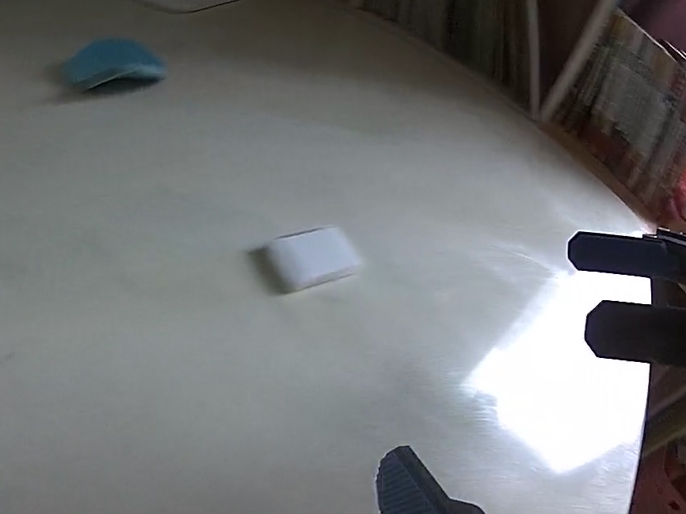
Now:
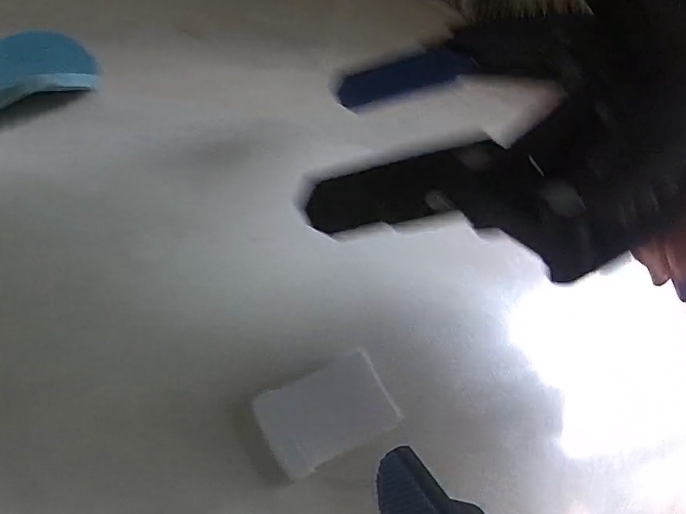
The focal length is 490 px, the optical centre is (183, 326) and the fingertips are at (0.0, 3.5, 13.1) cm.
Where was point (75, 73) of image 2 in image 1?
[151, 66]
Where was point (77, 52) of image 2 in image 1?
[148, 54]
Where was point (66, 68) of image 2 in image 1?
[144, 62]
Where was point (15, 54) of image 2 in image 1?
[105, 50]
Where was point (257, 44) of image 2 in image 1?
[272, 63]
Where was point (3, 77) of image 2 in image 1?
[99, 63]
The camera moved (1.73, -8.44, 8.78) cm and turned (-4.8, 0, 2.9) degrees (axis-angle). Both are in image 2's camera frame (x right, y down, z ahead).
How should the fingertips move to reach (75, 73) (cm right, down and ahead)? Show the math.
In image 1: (151, 66)
Lens distortion: too large to triangulate
Depth by eye ≈ 19.9 cm
Right of the camera ≈ -4.9 cm
Down from the camera ≈ -11.6 cm
From the fingertips = (right, down, depth) - fingertips = (-4.9, -11.6, 19.9) - (0.0, 3.5, 13.1) = (-4.9, -15.1, 6.8) cm
Between the fingers? no
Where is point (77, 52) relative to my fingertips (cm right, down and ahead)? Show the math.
In image 1: (148, 54)
Lens distortion: too large to triangulate
Depth by eye ≈ 21.1 cm
Right of the camera ≈ -5.3 cm
Down from the camera ≈ -13.5 cm
From the fingertips = (right, down, depth) - fingertips = (-5.3, -13.5, 21.1) - (0.0, 3.5, 13.1) = (-5.3, -17.0, 8.0) cm
Between the fingers? no
